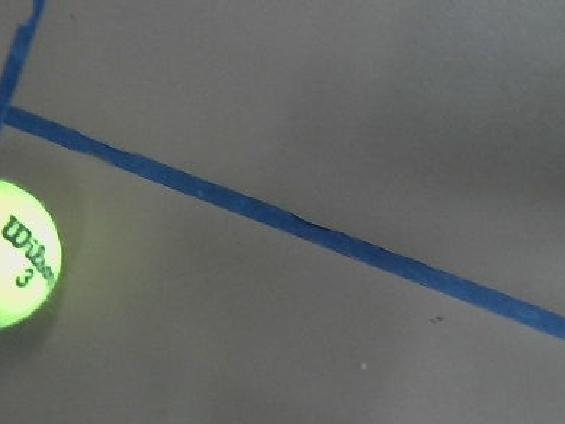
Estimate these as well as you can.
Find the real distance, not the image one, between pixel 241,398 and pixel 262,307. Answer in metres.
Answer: about 0.046 metres
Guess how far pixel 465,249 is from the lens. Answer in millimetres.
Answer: about 315 millimetres
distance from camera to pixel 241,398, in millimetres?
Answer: about 327 millimetres
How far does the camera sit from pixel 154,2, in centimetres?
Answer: about 34.7 centimetres
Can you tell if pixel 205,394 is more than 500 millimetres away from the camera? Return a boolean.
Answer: false
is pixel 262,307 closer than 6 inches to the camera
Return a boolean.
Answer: false
